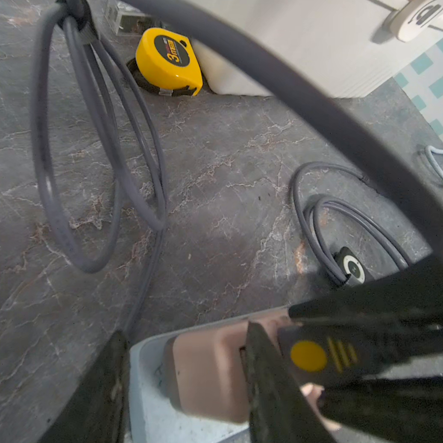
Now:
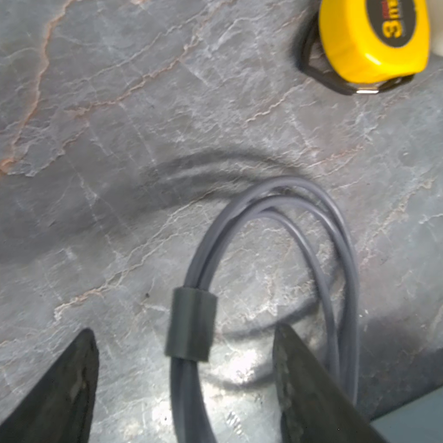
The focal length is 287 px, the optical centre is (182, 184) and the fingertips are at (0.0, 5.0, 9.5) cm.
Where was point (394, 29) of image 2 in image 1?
[174, 58]
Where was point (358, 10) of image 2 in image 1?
[150, 45]
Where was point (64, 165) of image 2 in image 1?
out of view
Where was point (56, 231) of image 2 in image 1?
out of view
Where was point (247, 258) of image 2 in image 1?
[76, 179]
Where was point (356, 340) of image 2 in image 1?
[179, 261]
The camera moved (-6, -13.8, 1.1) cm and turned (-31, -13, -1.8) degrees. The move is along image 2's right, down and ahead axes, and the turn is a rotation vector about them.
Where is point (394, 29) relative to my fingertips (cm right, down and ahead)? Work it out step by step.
In image 1: (174, 58)
Lens distortion: small
Without the rotation = (174, 58) rotated by (31, 13, 1.8) degrees = (267, -231)
Shift in y = -231 − 29 = -260 px
Pixels from centre = -231 − 184 = -415 px
Depth = (focal length × move down − pixels from centre × move ahead) / shift = (287 × (-13.8) − (-415) × 1.1) / (-260) = (-3960.6 − (-456.5)) / (-260) = -3504.1 / (-260) = 13.5 cm
Right of the camera ≈ 10.0 cm
Down from the camera ≈ -6.8 cm
From the fingertips = (right, down, depth) − fingertips = (10.0, -6.8, 13.5) − (0.0, 5.0, 9.5) = (10.0, -11.8, 4.0) cm
Between the fingers? no
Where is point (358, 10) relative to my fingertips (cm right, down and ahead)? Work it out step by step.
In image 1: (150, 45)
Lens distortion: small
Without the rotation = (150, 45) rotated by (31, 13, 1.8) degrees = (229, -257)
Shift in y = -257 − 10 = -267 px
Pixels from centre = -257 − 184 = -441 px
Depth = (focal length × move down − pixels from centre × move ahead) / shift = (287 × (-13.8) − (-441) × 1.1) / (-267) = (-3960.6 − (-485.1)) / (-267) = -3475.5 / (-267) = 13.0 cm
Right of the camera ≈ 8.0 cm
Down from the camera ≈ -7.4 cm
From the fingertips = (right, down, depth) − fingertips = (8.0, -7.4, 13.0) − (0.0, 5.0, 9.5) = (8.0, -12.4, 3.5) cm
Between the fingers? no
